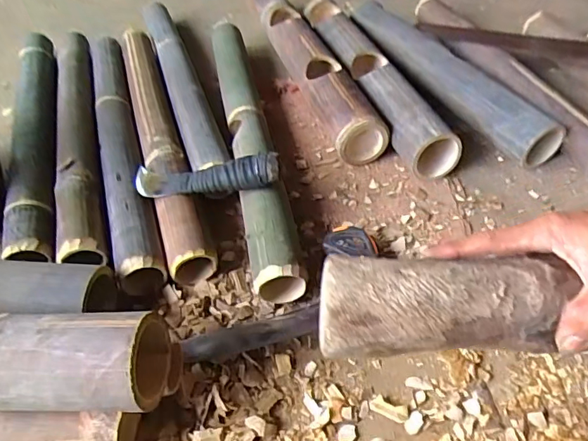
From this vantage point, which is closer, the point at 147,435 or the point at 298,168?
the point at 147,435

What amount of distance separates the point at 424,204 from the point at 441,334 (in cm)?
37.9

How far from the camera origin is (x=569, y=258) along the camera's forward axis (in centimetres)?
31.5

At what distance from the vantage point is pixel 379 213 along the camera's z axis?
25.98 inches

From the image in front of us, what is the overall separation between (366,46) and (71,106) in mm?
506

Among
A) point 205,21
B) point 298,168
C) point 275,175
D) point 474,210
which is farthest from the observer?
point 205,21

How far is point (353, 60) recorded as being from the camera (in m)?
0.822

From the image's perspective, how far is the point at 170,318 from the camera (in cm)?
55.7

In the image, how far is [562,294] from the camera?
30.5cm

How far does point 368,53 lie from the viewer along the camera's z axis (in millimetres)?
827

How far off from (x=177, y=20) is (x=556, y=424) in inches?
44.40

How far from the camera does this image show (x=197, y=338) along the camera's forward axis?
0.535 metres

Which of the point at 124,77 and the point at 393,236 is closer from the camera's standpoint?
the point at 393,236

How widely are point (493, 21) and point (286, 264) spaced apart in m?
0.816

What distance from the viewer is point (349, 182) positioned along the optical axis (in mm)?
705

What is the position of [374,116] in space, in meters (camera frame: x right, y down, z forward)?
(0.114, -0.149, 0.691)

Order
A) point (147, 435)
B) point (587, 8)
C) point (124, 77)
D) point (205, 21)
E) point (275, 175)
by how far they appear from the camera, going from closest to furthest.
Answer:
point (147, 435) → point (275, 175) → point (124, 77) → point (587, 8) → point (205, 21)

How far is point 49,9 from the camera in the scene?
1264 mm

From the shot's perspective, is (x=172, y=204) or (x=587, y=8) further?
(x=587, y=8)

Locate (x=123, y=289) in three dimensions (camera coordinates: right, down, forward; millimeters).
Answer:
(-200, 82, 571)

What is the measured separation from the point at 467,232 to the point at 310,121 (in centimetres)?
32.4

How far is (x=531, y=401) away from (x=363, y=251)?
9.19 inches

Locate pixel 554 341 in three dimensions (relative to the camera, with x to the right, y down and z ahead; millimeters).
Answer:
(168, 78, 313)
